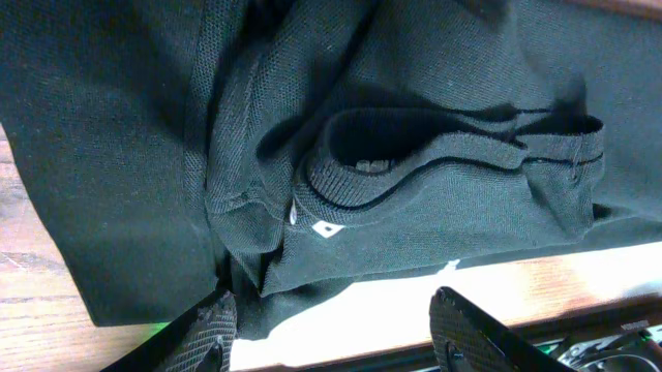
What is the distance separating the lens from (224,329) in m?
0.088

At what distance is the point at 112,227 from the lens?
0.146 metres

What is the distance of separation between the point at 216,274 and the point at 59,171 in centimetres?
8.6

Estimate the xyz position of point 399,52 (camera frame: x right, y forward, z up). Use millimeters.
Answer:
(24, 120, 48)

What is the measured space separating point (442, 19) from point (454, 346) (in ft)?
0.341

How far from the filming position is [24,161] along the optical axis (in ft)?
0.395

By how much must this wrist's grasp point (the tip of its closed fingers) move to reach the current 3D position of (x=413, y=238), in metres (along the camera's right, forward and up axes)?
(0.039, 0.067, 0.009)

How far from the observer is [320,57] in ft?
0.394

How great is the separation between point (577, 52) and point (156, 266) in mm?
223

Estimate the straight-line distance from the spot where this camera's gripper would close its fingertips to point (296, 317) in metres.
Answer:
0.154

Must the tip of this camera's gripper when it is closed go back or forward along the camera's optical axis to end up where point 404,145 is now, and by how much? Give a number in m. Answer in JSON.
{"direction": "forward", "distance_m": 0.040}

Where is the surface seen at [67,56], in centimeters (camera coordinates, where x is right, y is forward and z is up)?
(-8.4, 10.5, 4.1)

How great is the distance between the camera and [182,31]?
10.9cm

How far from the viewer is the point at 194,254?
0.550 feet

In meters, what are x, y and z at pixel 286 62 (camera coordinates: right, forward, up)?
(-0.016, 0.116, 0.043)

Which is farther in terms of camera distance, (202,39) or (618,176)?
(618,176)

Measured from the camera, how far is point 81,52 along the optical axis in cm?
10.5

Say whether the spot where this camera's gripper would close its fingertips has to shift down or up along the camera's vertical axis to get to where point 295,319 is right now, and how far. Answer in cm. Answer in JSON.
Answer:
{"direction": "down", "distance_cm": 6.0}

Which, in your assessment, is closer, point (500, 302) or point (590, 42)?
point (590, 42)

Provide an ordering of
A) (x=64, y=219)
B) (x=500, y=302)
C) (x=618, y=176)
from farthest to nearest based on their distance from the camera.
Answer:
(x=500, y=302), (x=618, y=176), (x=64, y=219)

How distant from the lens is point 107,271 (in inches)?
6.35

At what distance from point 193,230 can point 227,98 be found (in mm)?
69

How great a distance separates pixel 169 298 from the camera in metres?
0.181

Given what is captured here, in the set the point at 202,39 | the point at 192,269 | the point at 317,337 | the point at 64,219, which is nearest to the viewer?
the point at 202,39

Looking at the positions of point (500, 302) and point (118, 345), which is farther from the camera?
point (500, 302)

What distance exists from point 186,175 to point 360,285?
0.144m

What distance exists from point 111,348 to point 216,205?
0.453 feet
